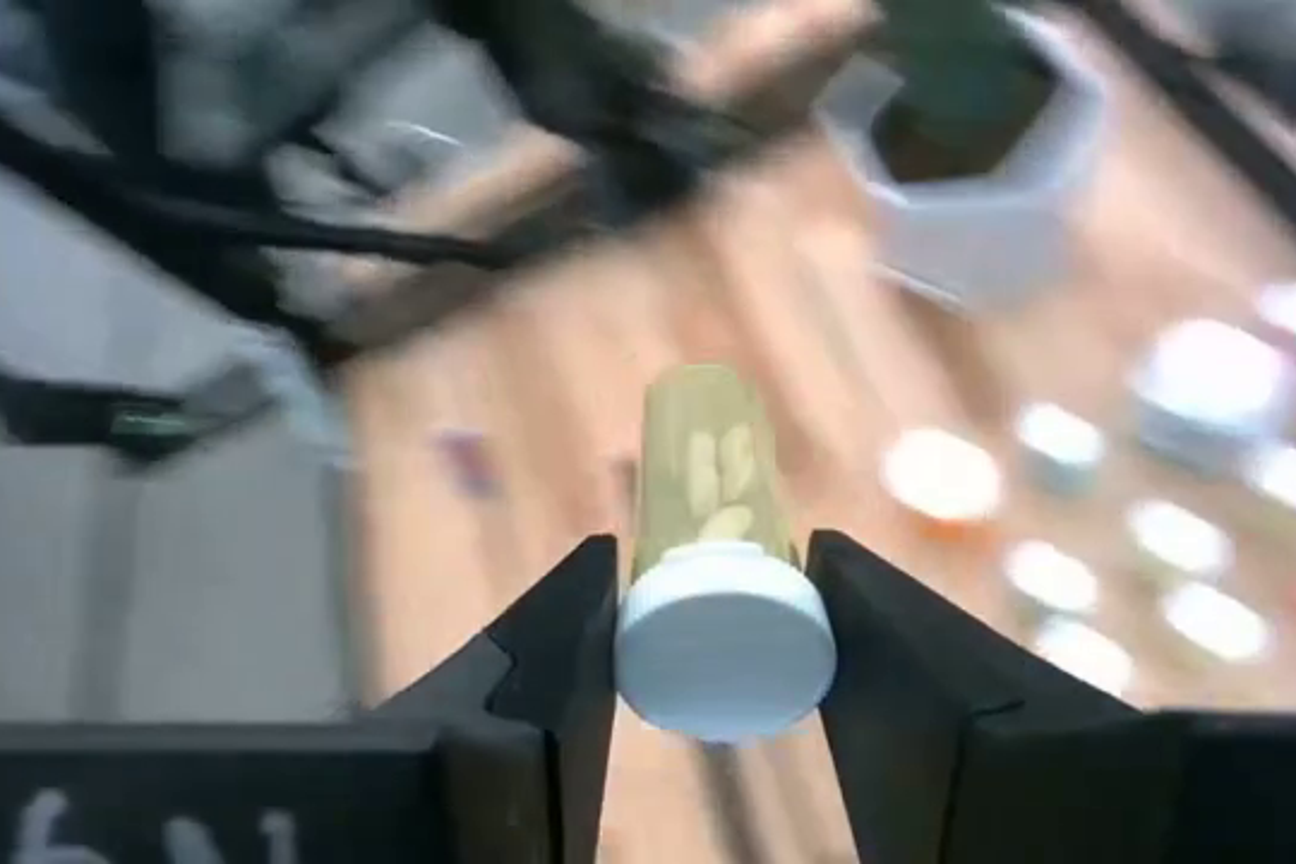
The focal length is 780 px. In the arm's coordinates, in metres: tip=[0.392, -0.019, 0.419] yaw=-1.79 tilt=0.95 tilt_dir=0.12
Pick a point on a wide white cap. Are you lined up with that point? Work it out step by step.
Wide white cap: at (726, 639)
Spot straight below the gripper: (704, 570)
Error right in the image ≈ 0.007 m
Error up in the image ≈ -0.015 m
Image right, in the arm's axes = (cos(yaw), sin(yaw)) = (cos(-1.79), sin(-1.79)) = (-0.217, -0.976)
Image up, in the arm's axes = (-sin(yaw), cos(yaw)) = (0.976, -0.217)
Move = error right · image right + error up · image up = 0.007 · (-0.217, -0.976) + (-0.015) · (0.976, -0.217) = (-0.016, -0.004) m
Goal = tip + move = (0.392, -0.019) + (-0.016, -0.004) = (0.376, -0.023) m
Length of the move = √((-0.016)² + (-0.004)²) = 0.016 m
Lined up (within 0.02 m)? 0.016 < 0.02, so yes
